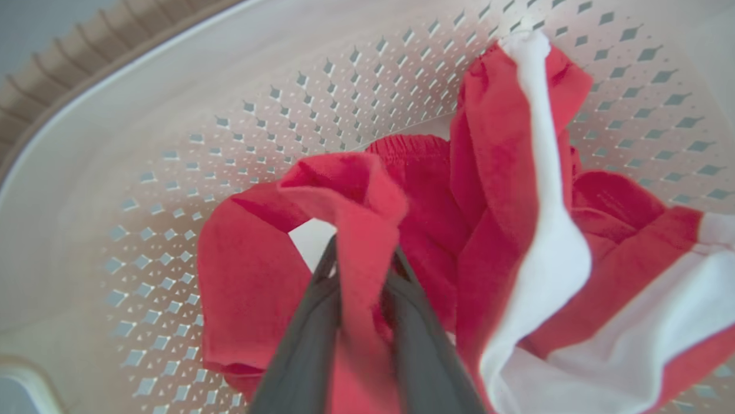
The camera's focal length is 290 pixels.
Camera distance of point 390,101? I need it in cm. 15.6 centimetres
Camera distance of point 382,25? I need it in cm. 10.9 centimetres
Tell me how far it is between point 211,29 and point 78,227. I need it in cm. 9.2 centimetres
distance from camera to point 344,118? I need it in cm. 15.6 centimetres
